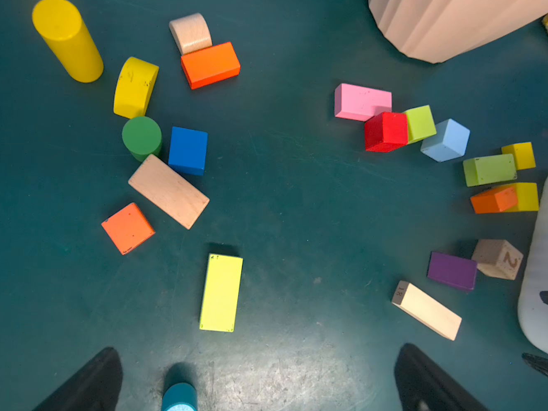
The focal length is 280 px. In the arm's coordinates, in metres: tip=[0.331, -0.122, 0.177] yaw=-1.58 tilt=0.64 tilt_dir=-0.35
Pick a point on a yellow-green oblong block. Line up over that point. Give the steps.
Yellow-green oblong block: at (222, 293)
Where the gripper would land: (214, 281)
Offset right in the image ≈ 0.007 m
Offset up in the image ≈ -0.010 m
Image right, in the arm's axes = (cos(yaw), sin(yaw)) = (cos(-1.58), sin(-1.58)) = (-0.009, -1.000)
Image up, in the arm's axes = (-sin(yaw), cos(yaw)) = (1.000, -0.009)
Move = offset right * image right + offset up * image up = 0.007 * (-0.009, -1.000) + (-0.010) * (1.000, -0.009) = (-0.010, -0.007) m
Target = tip + move = (0.331, -0.122) + (-0.010, -0.007) = (0.321, -0.129) m
Length of the move = sqrt((-0.010)^2 + (-0.007)^2) = 0.012 m
Already lined up (within 0.02 m)? 0.012 < 0.02, so yes
